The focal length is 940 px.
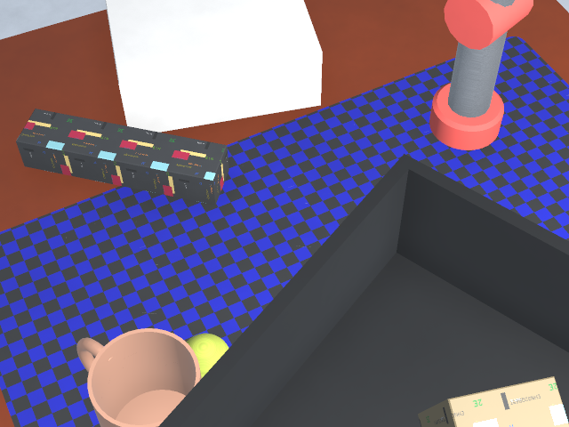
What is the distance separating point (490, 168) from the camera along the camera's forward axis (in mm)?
919

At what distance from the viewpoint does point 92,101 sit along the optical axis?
98.1cm

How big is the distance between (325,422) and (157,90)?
36.2 cm

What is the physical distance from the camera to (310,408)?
0.761 m

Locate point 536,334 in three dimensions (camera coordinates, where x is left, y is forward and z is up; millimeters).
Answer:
(-216, 801, -103)

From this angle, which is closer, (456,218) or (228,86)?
(456,218)

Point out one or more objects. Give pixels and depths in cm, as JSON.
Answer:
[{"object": "mug", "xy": [138, 376], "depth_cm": 74.6}]

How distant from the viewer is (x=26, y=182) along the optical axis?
36.00 inches

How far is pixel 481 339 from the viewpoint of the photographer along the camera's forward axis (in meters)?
0.799

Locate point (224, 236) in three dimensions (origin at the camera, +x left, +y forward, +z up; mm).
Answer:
(56, 872, -21)

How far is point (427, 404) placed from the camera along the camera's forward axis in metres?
0.762

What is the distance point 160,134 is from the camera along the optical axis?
89.9 centimetres

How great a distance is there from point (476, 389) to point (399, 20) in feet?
1.511

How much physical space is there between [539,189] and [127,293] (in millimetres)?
402

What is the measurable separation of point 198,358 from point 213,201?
0.191 metres

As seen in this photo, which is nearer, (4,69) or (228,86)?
(228,86)

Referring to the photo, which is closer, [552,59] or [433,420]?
[433,420]

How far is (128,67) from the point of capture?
2.965ft
